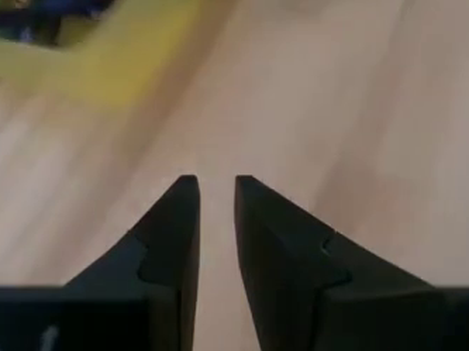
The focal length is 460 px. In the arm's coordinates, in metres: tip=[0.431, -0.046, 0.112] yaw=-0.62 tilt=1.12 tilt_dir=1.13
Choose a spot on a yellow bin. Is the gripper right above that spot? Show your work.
Yellow bin: at (103, 68)
Spot straight below the gripper: (300, 345)
Error right in the image ≈ -0.088 m
Error up in the image ≈ 0.161 m
Image right, in the arm's axes = (cos(yaw), sin(yaw)) = (cos(-0.62), sin(-0.62)) = (0.814, -0.581)
Image up, in the arm's axes = (-sin(yaw), cos(yaw)) = (0.581, 0.814)
Move = error right × image right + error up × image up = -0.088 × (0.814, -0.581) + 0.161 × (0.581, 0.814) = (0.022, 0.182) m
Target = tip + move = (0.431, -0.046) + (0.022, 0.182) = (0.453, 0.136) m
Length of the move = √(0.022² + 0.182²) = 0.183 m
Lined up (within 0.02 m)? 0.183 ≥ 0.02, so no
